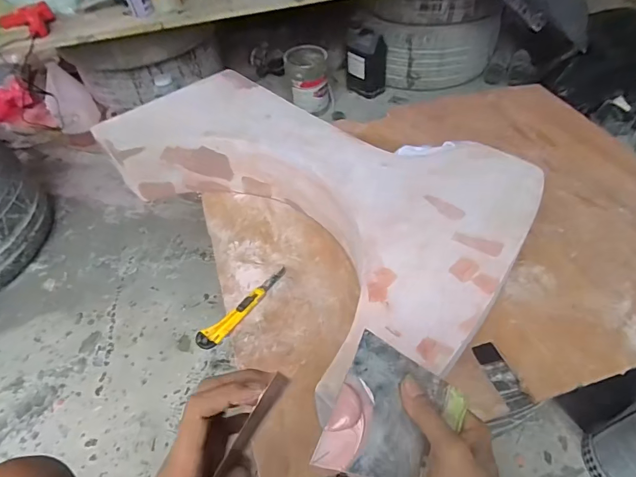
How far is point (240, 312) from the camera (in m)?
0.666
